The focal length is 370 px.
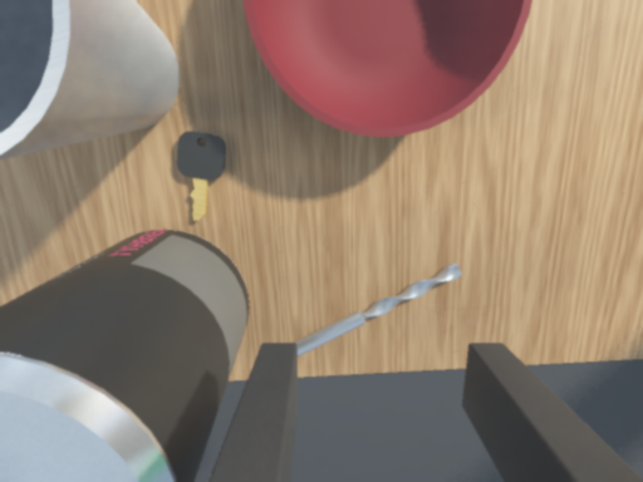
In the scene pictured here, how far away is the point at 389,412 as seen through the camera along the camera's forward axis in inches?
8.08

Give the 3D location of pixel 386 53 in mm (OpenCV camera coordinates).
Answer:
(27, -77, 153)

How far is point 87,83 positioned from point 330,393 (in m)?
0.176

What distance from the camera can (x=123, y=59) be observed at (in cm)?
9.7

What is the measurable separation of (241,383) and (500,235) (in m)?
0.151

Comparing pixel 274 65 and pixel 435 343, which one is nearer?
pixel 274 65

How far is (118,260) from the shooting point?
0.125 metres

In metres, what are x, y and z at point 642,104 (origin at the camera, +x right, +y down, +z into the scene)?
(0.142, -0.060, 0.165)

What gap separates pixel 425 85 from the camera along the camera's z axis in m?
0.151

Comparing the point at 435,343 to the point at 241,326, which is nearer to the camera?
the point at 241,326

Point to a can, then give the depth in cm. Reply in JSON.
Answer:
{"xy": [121, 363], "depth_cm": 8.3}

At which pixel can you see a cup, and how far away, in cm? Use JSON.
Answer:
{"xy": [83, 72], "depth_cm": 7.9}

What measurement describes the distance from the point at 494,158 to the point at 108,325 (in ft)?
0.535

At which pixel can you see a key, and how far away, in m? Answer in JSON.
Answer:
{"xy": [200, 165], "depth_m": 0.163}

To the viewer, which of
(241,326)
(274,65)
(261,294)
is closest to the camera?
(274,65)

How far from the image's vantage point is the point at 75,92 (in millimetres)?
80

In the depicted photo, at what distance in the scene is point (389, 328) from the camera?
19.1cm

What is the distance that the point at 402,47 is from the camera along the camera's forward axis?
152mm

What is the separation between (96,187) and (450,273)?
16.8 cm

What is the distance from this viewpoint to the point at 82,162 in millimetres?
165
